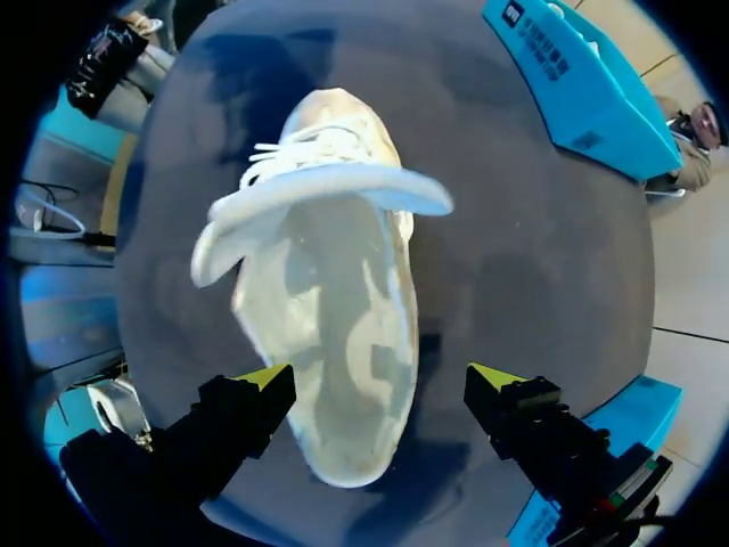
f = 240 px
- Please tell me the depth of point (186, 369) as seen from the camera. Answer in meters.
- 0.198 m
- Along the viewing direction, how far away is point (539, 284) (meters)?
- 0.220 m
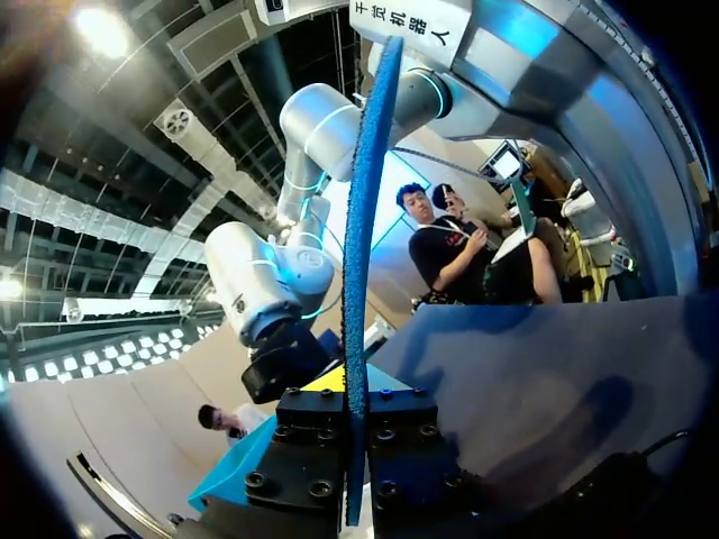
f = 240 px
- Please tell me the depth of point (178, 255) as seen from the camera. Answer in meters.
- 4.393 m
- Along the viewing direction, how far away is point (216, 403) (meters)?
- 1.893 m
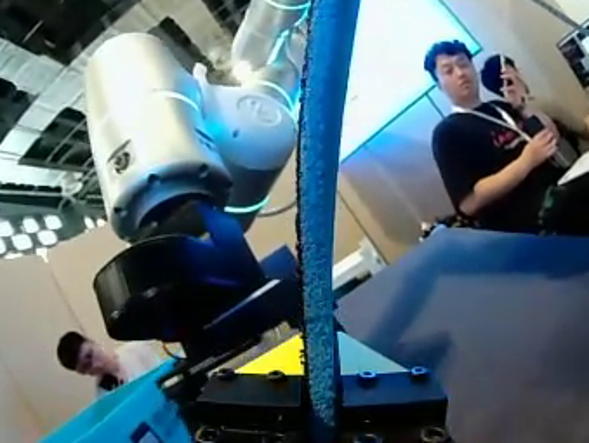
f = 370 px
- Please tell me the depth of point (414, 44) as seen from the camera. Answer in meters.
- 1.529 m
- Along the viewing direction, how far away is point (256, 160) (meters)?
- 0.338 m
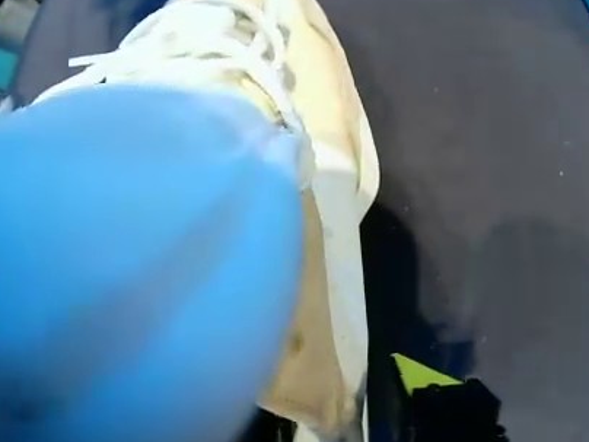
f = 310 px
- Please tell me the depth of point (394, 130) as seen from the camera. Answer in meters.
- 0.150 m
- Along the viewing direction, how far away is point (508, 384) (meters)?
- 0.129 m
